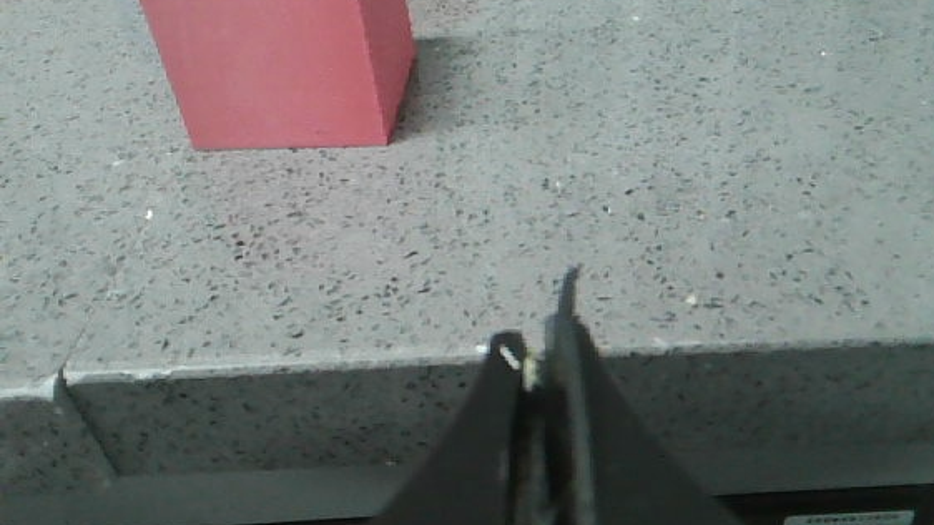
The red foam cube sits 0.154 m from the gripper's fingertips.
